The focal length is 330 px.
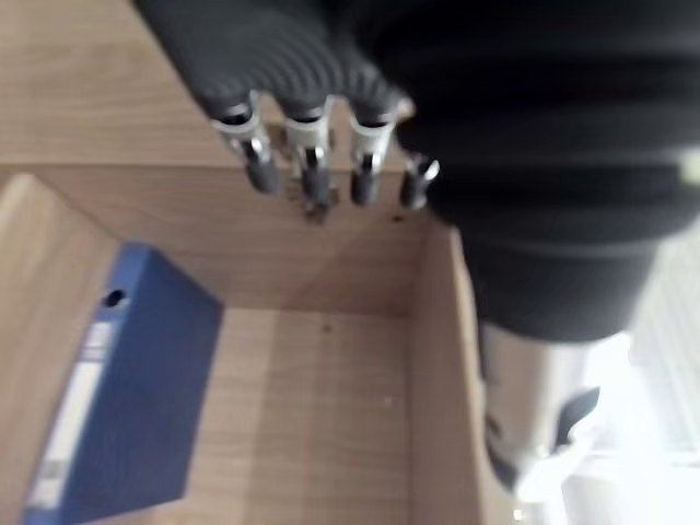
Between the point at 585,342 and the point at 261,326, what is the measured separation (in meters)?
0.549

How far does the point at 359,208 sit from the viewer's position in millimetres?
290

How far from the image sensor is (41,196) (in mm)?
289

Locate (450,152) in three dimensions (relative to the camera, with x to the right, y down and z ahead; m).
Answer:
(0.013, -0.017, 0.047)

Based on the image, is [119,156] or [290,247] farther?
[290,247]

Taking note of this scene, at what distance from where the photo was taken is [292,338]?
537mm

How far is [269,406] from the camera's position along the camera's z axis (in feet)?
1.625

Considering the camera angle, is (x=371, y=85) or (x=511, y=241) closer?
(x=511, y=241)

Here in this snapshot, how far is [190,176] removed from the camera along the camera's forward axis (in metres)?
0.266

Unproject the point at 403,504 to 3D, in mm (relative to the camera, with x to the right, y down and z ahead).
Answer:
(60, 315, 440)

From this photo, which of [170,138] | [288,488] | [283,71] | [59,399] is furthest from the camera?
[288,488]

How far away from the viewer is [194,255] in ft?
1.283

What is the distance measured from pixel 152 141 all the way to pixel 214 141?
0.048 metres

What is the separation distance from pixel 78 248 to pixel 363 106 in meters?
0.373

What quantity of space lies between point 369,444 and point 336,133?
0.425 meters

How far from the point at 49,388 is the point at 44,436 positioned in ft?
0.140

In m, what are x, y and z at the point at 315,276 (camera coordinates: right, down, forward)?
(-0.054, 0.008, 0.422)

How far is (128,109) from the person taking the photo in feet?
0.715

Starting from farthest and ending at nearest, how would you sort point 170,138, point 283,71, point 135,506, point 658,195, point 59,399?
point 135,506, point 59,399, point 170,138, point 283,71, point 658,195

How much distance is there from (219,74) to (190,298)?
0.443m

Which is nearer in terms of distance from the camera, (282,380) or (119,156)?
(119,156)

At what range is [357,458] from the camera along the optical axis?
0.463 meters

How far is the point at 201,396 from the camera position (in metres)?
0.489
